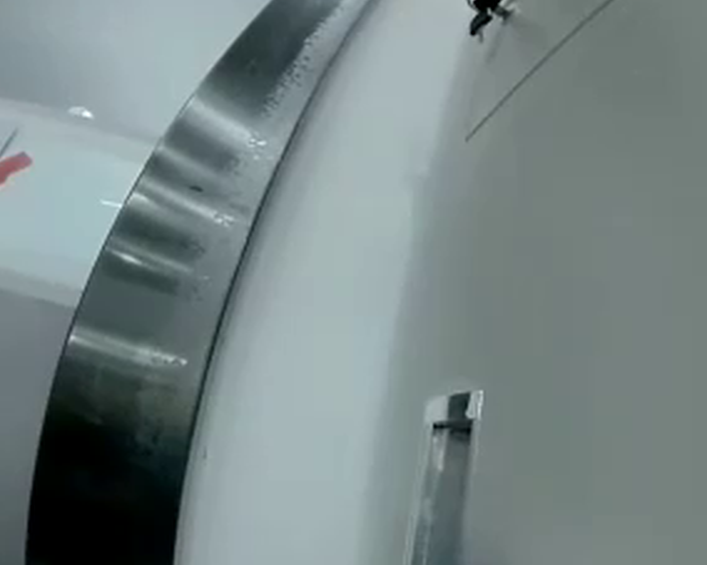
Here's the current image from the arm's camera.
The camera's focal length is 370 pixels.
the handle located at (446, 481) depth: 5in
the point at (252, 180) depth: 10in
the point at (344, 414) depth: 9in
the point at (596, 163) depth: 5in
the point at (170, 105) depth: 10in
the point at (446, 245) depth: 8in
